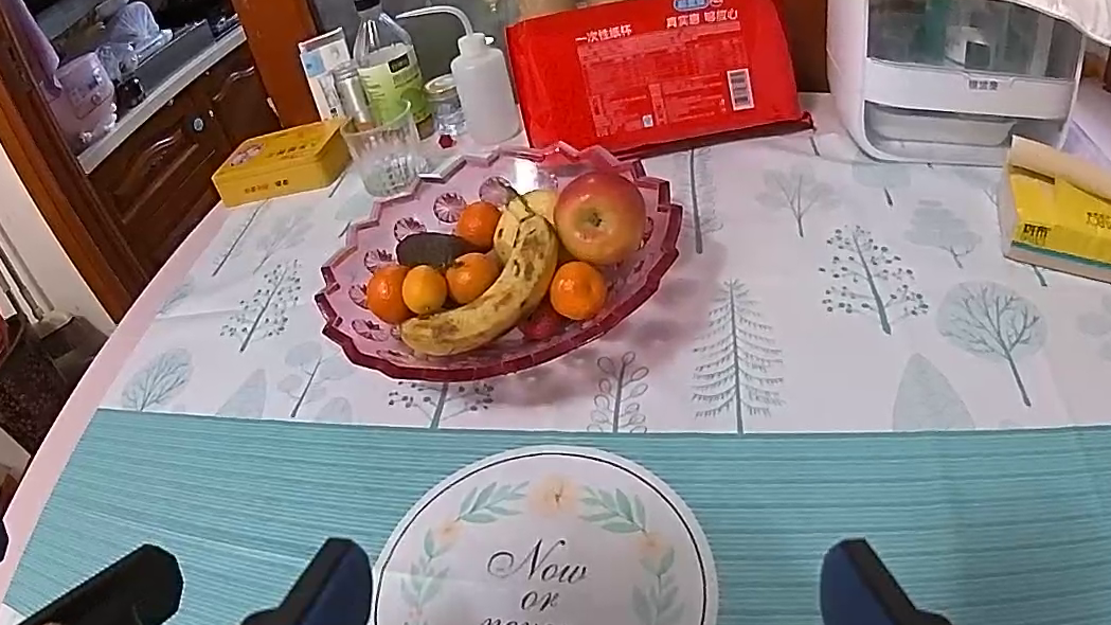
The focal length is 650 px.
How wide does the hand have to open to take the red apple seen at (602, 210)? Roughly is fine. 64 millimeters.
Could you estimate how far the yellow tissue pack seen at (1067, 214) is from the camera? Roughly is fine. 422 millimeters.
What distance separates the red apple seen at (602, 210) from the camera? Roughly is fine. 442 millimeters.
